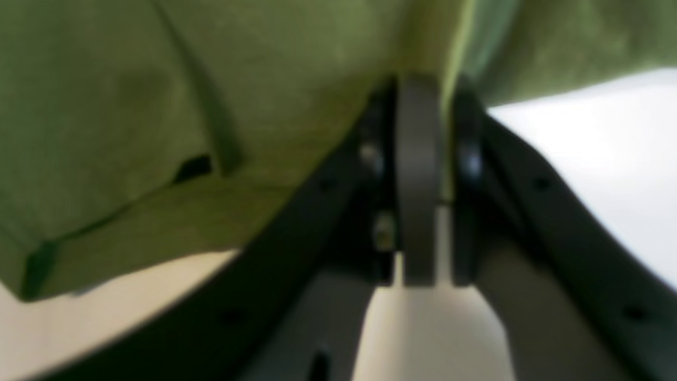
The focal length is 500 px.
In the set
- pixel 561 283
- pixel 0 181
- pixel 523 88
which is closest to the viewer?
pixel 561 283

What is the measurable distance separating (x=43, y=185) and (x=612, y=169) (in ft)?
0.522

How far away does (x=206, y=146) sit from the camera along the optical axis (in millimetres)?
142

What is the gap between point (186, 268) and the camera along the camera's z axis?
15.4 centimetres

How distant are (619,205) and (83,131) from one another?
15.0 centimetres

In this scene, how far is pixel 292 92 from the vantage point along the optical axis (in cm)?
13.3

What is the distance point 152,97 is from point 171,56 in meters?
0.013

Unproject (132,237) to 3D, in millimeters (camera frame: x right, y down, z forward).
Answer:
(-55, 12, 154)

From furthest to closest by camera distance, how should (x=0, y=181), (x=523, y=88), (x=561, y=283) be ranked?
(x=0, y=181)
(x=523, y=88)
(x=561, y=283)

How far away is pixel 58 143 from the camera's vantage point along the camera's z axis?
0.156 m

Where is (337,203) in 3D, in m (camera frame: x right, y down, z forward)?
(0.000, 0.002, 0.081)

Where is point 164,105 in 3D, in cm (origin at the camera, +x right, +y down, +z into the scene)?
(-4.6, -2.4, 14.5)

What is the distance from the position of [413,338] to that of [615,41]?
0.098 meters

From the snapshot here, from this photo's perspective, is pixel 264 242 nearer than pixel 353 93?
Yes

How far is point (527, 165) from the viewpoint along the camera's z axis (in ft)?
0.275

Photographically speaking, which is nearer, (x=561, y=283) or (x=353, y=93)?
(x=561, y=283)

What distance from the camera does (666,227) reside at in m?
0.122

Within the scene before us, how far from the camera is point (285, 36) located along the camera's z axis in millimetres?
130

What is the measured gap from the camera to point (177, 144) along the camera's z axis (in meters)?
0.145

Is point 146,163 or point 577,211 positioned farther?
point 146,163

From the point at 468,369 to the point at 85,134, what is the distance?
12.5 centimetres

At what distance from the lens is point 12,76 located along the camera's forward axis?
155 mm
